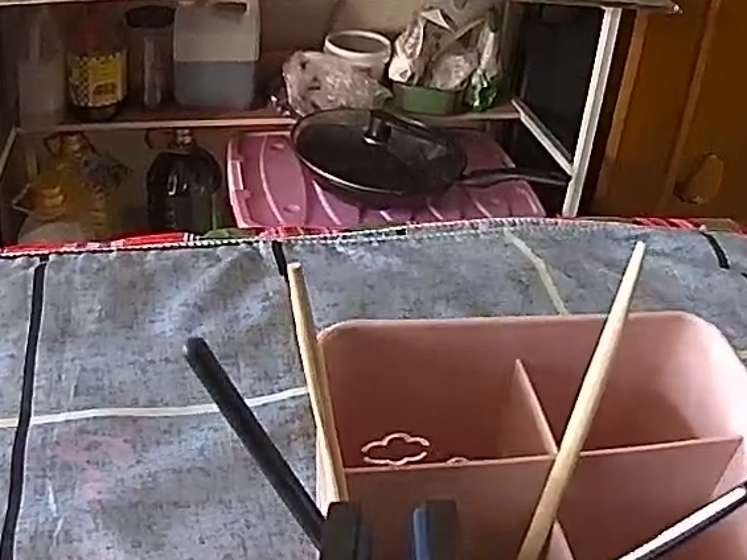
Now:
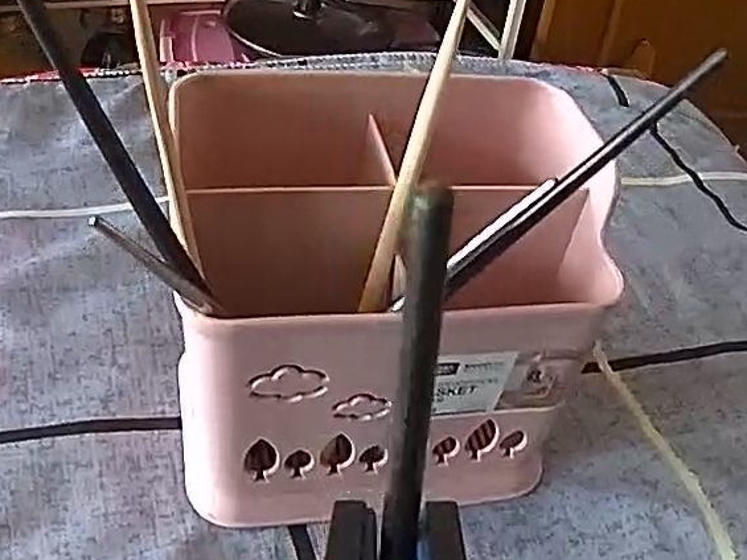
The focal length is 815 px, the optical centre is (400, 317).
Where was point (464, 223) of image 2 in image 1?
[619, 480]
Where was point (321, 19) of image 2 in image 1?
[392, 145]
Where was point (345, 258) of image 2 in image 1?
[498, 519]
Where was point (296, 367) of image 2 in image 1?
out of view
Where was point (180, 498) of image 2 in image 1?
out of view
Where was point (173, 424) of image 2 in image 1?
out of view
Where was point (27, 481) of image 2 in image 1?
out of view
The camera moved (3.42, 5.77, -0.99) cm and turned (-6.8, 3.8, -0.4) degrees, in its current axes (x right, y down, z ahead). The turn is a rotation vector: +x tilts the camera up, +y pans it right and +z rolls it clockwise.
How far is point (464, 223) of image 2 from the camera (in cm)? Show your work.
Same point in image 1: (619, 480)
Lens distortion: too large to triangulate
Depth by eye ≈ 28.5 cm
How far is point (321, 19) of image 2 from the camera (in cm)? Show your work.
Same point in image 1: (392, 145)
Lens distortion: too large to triangulate
Depth by eye ≈ 133.0 cm
